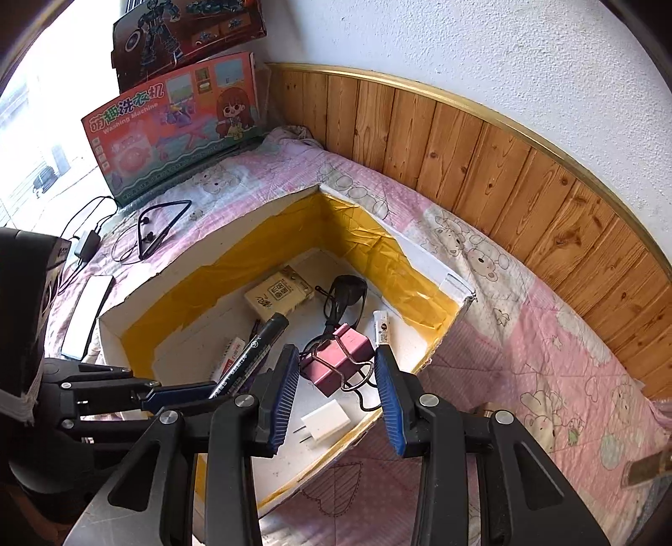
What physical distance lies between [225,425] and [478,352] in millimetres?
322

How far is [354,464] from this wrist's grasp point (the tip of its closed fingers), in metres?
0.17

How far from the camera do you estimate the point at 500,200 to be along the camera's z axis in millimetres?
379

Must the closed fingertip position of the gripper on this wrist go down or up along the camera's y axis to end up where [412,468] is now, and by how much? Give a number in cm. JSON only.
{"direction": "down", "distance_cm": 16.1}

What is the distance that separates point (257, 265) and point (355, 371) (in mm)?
214

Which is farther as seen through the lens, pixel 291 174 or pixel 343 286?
pixel 291 174

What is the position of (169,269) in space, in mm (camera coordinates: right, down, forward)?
(-159, -11, 208)

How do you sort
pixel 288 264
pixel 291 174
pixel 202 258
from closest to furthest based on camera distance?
pixel 202 258 → pixel 288 264 → pixel 291 174

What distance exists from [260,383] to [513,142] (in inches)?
17.95

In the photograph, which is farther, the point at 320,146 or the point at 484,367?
the point at 320,146

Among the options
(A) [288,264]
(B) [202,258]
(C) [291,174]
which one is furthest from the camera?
(C) [291,174]

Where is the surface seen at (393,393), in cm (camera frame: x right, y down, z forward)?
(2.0, 4.0, 8.3)

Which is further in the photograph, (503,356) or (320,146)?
(320,146)

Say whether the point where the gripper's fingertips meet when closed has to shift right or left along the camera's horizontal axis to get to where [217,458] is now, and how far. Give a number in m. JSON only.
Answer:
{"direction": "left", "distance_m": 0.032}

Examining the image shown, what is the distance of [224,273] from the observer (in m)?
0.27

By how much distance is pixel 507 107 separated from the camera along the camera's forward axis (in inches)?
10.54

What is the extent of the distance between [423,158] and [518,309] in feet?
1.02

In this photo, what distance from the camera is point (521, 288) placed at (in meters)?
0.36

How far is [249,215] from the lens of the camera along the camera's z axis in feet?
0.85

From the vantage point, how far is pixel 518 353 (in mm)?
290

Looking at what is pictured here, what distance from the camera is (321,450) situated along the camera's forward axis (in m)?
0.22

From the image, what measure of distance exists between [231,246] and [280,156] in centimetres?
38.8

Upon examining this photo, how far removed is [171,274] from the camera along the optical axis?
21.1 cm

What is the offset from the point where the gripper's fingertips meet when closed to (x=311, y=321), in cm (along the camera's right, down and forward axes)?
(-3.0, 0.9, 16.7)

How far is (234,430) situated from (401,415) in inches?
2.01

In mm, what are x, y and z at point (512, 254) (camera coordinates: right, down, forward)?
(352, -54, 429)

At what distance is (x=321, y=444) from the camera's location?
22.3 centimetres
